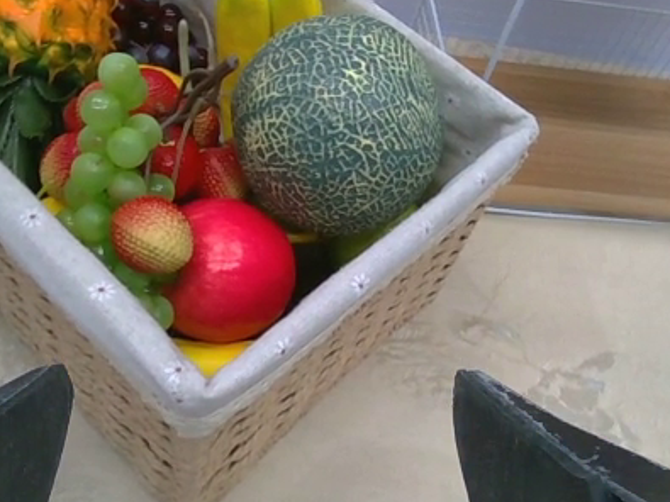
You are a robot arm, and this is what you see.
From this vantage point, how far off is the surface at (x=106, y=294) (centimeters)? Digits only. 25.4
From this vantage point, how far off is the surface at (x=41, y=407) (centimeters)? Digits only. 12.7
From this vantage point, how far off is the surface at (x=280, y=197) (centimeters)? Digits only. 34.6
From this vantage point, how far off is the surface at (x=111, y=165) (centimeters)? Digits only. 30.0
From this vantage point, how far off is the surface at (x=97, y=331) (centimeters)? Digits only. 25.2
